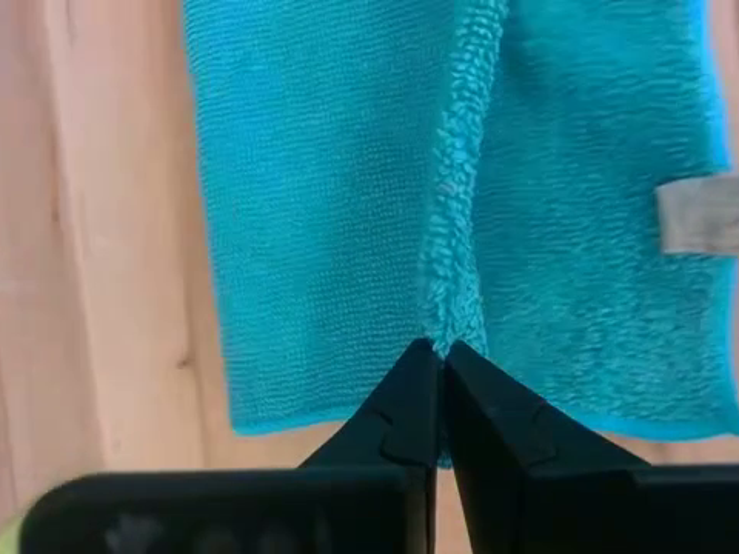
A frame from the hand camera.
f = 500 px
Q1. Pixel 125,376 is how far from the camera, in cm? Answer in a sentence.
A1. Pixel 125,376 lies at roughly 18.8 centimeters from the camera.

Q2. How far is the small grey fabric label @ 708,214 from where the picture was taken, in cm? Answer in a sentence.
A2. The distance between the lens and the small grey fabric label @ 708,214 is 12.4 centimeters.

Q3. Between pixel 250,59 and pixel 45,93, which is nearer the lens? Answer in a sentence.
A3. Of pixel 45,93 and pixel 250,59, the camera is closer to pixel 250,59.

